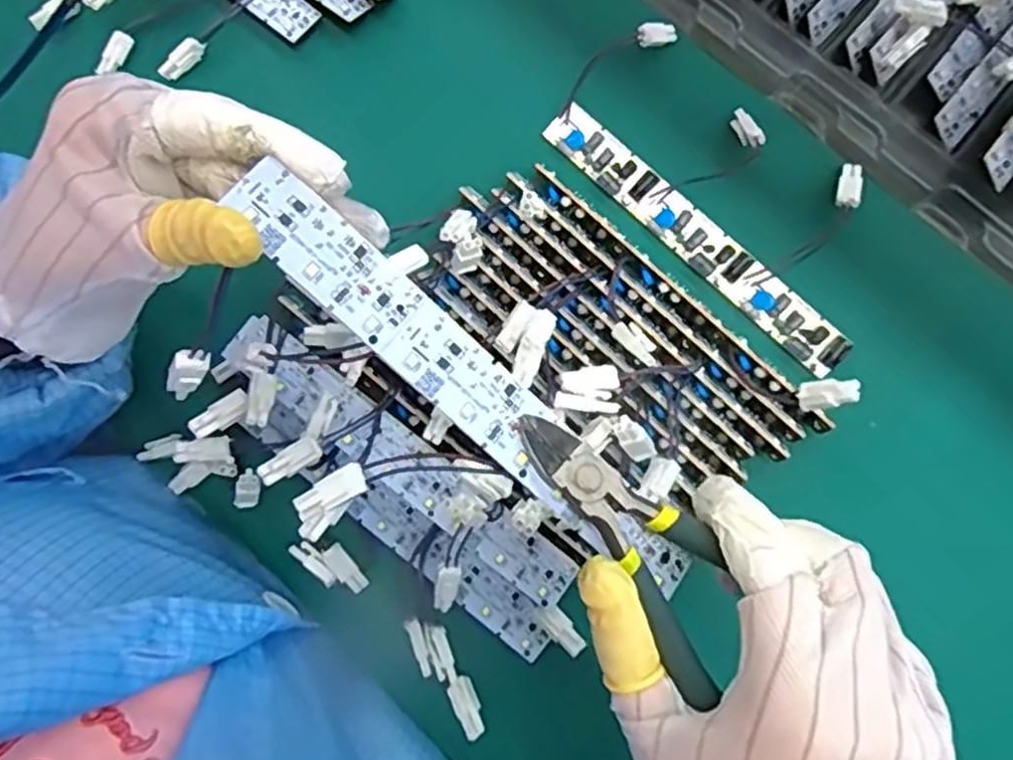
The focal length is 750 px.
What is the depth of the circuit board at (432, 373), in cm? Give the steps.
Opposite edges: (237, 181), (685, 573)
True size ≈ 18.7 cm
Apparent size = √((685 - 237)² + (573 - 181)²) = 595 px
Depth = focal length × true size / apparent size = 750 × 18.7 / 595 = 23.6 cm
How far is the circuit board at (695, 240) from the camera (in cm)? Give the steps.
Opposite edges: (556, 116), (838, 364)
True size ≈ 19.6 cm
Apparent size = √((838 - 556)² + (364 - 116)²) = 376 px
Depth = focal length × true size / apparent size = 750 × 19.6 / 376 = 39.1 cm
